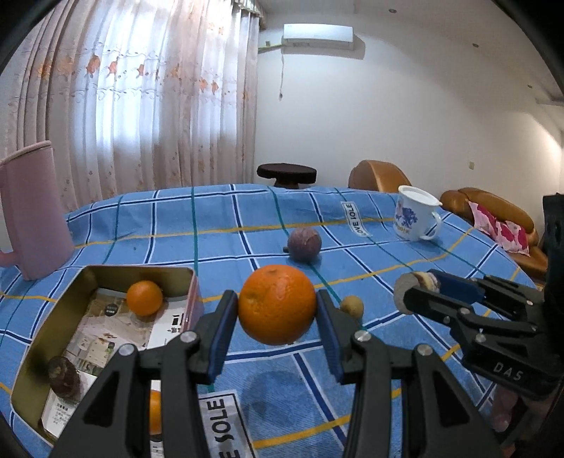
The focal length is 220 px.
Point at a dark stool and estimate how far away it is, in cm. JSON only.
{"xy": [288, 175], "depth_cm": 199.1}
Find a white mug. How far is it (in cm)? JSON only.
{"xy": [416, 207], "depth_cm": 35.7}
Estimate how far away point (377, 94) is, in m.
1.857
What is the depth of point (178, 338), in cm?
7.4
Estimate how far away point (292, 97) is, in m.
2.100
